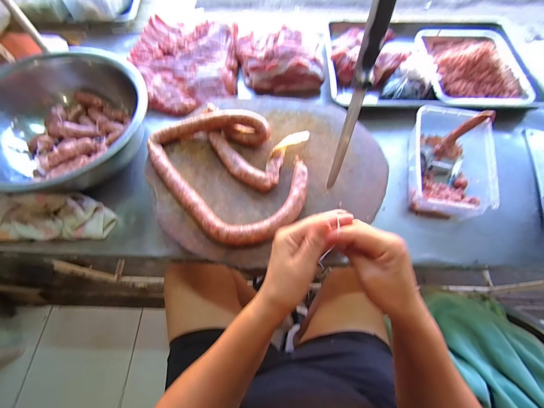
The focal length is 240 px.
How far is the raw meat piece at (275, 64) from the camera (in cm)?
69.8
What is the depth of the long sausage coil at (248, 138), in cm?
45.9
